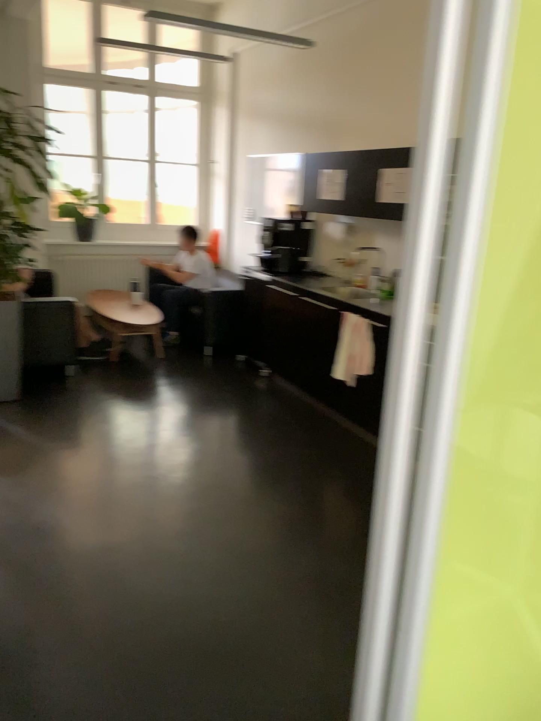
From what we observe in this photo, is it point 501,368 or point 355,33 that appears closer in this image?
point 501,368

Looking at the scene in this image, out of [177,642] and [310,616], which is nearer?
[177,642]

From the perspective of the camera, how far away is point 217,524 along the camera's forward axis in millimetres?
2922

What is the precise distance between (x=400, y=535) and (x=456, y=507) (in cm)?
13

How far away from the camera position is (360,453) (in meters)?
3.75

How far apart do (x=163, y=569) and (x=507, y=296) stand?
6.58ft

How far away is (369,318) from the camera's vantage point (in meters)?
3.96

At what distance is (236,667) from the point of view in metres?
2.05

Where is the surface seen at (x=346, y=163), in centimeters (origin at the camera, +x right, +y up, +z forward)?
(56, 138, 438)

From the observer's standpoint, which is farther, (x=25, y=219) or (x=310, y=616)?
(x=25, y=219)

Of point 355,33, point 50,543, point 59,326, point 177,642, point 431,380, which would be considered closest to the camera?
point 431,380

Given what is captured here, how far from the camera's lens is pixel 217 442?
12.7ft

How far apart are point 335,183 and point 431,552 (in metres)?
3.83

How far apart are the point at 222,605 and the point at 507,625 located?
124 centimetres

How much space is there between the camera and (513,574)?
135 cm

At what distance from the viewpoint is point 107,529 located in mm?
2814

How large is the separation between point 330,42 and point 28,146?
2414 millimetres

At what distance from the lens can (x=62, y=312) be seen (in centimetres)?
475

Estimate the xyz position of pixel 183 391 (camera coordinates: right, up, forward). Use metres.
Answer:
(-0.68, -0.31, 4.75)

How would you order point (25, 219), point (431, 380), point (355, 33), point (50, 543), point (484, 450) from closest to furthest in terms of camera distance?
point (431, 380) → point (484, 450) → point (50, 543) → point (25, 219) → point (355, 33)

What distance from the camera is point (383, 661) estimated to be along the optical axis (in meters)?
1.26

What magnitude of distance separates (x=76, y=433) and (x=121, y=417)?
1.27 feet

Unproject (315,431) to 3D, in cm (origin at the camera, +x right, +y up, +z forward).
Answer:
(32, -54, 412)
